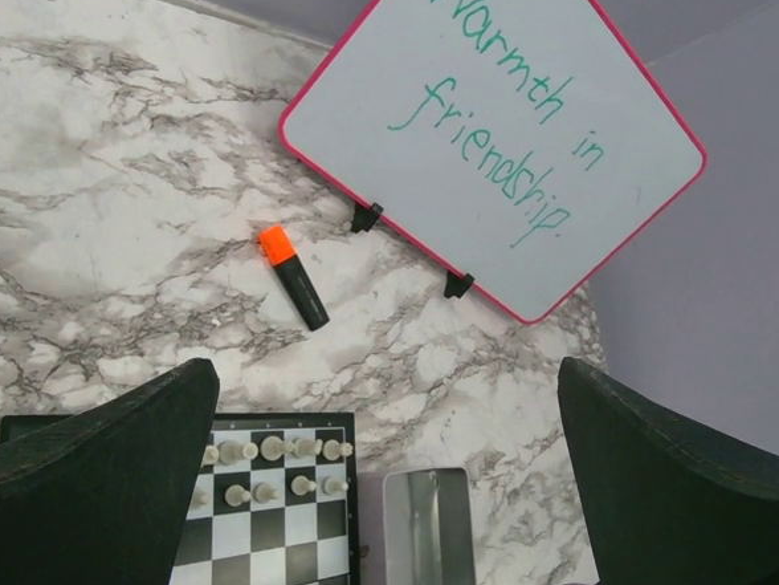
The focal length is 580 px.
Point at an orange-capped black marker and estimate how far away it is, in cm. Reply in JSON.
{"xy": [285, 263], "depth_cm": 53.7}
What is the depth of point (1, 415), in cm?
37.8
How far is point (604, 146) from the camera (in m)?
0.633
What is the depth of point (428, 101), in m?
0.563
